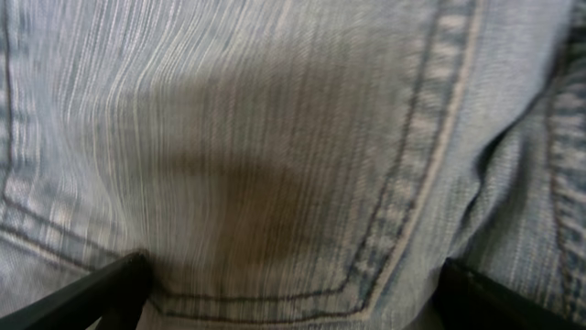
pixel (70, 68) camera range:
10.2 cm
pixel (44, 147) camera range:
10.4 cm
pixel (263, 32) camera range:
9.6 cm
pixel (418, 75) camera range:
9.0 cm
